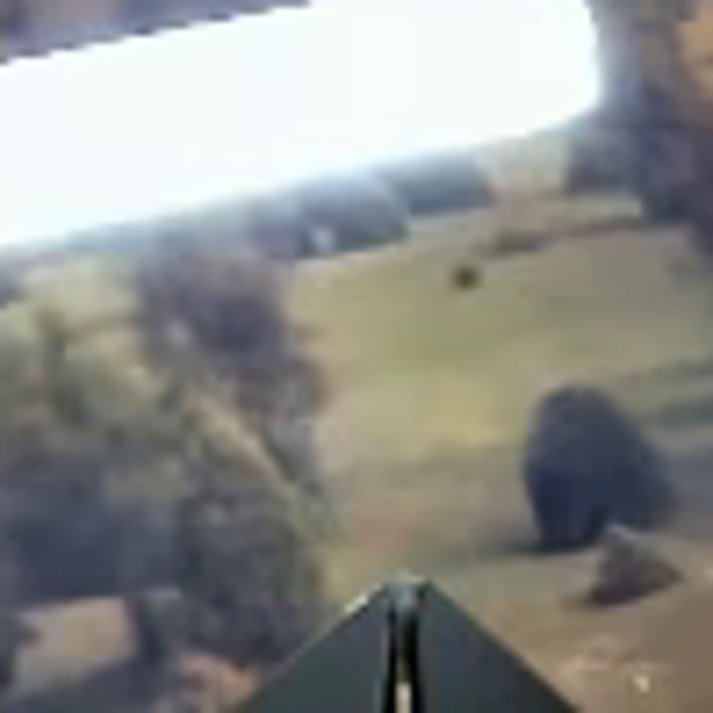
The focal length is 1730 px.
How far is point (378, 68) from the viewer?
1.678ft

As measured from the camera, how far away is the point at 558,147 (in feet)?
1.708

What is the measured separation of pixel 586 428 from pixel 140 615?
141 mm

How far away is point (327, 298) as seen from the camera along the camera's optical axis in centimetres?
49.1

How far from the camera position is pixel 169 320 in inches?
18.83

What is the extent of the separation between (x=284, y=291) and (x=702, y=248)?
0.132m

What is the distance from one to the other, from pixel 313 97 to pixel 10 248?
0.099 metres

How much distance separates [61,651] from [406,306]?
0.451ft

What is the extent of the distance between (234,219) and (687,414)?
0.147 meters

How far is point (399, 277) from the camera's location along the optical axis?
49.8 cm

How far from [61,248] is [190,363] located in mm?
47

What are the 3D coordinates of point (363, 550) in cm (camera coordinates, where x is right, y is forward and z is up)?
(0.2, 47.9, -5.4)

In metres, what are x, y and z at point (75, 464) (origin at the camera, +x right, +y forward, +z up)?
(-0.075, 0.464, -0.029)

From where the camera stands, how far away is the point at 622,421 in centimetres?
50.8

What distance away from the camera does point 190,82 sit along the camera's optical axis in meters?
0.496

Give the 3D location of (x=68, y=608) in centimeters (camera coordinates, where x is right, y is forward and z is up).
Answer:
(-7.6, 45.7, -6.7)

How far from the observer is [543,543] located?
1.625 ft

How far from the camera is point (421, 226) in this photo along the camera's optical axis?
0.503 metres
